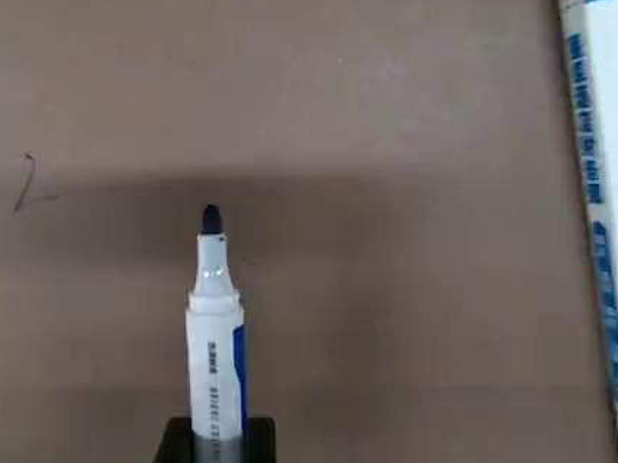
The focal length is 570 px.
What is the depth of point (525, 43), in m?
0.17
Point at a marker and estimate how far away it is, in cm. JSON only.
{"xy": [214, 311], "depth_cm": 13.4}
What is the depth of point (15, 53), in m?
0.19
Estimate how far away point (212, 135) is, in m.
0.18
